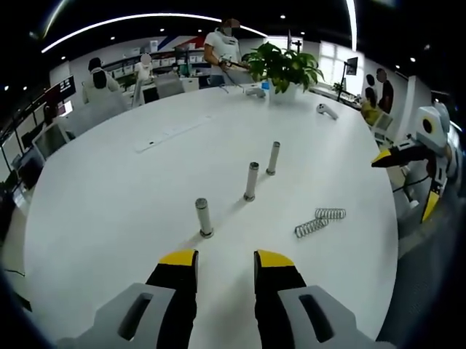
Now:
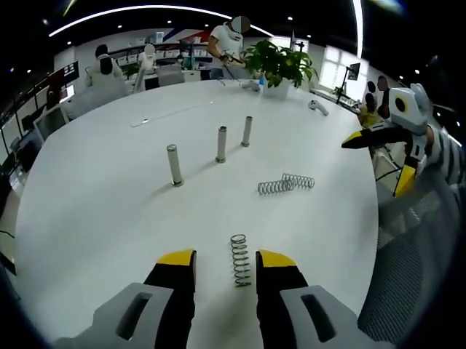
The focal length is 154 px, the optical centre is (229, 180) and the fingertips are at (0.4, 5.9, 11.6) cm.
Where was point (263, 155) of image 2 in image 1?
[291, 184]
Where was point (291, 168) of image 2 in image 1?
[321, 197]
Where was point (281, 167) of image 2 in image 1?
[310, 196]
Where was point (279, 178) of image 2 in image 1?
[313, 215]
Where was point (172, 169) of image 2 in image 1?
[201, 223]
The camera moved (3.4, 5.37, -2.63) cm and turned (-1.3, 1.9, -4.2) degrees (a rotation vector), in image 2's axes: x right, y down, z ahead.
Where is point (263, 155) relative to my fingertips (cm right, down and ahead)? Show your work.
Match in image 1: (291, 184)
Lens distortion: small
Corrected for the turn = (291, 184) rotated by (1.3, -1.9, 4.2) degrees = (285, 185)
Parallax in y = 185 - 155 = 30 px
Pixels from centre = 185 - 180 = 5 px
Depth = (focal length * move down - pixels from centre * move ahead) / parallax = (154 * 5.37 - 5 * (-2.63)) / 30 = (826.98 - (-13.15)) / 30 = 840.13 / 30 = 28.0 cm
Right of the camera ~ 6.2 cm
Down from the camera ~ -4.8 cm
Offset = (right, down, depth) - fingertips = (6.2, -4.8, 28.0) - (0.4, 5.9, 11.6) = (5.8, -10.7, 16.4) cm
Between the fingers? no
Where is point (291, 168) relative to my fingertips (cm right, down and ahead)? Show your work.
Match in image 1: (321, 197)
Lens distortion: too large to triangulate
Estimated depth ~ 25.5 cm
Right of the camera ~ 10.9 cm
Down from the camera ~ -2.2 cm
Offset = (right, down, depth) - fingertips = (10.9, -2.2, 25.5) - (0.4, 5.9, 11.6) = (10.5, -8.1, 13.9) cm
Between the fingers? no
